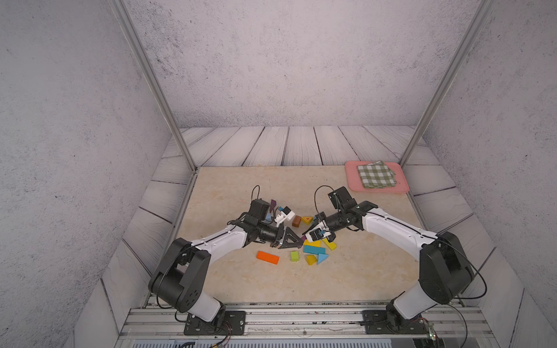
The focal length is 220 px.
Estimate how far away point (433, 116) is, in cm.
99.8
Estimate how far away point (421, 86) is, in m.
0.932
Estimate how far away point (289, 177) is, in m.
1.206
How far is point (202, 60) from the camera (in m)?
0.851
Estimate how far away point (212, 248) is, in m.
0.508
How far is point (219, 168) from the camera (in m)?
1.247
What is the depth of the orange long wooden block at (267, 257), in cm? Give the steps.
Actual size ≈ 9.4 cm
Opposite edges: (256, 254), (278, 260)
Size in the image = √((278 - 256)² + (260 - 254)²) = 23 px
Depth = focal length × actual size / size in the image = 220 × 9.4 / 23 = 89.9 cm
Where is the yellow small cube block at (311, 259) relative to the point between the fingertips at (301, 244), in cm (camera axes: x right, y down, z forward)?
4.7, 9.1, 10.1
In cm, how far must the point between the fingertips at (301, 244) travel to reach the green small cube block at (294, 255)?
13.4
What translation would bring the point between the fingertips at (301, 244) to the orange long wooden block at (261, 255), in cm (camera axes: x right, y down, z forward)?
-15.7, 8.8, 14.3
